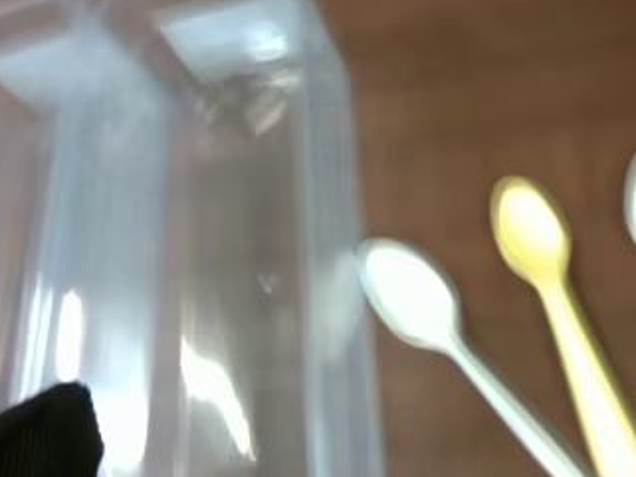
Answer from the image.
What's the forward offset of the neighbour spoon located at 411,293 from the fingertips along the tool axis?
(A) 15.8 in
(B) 8.5 in
B
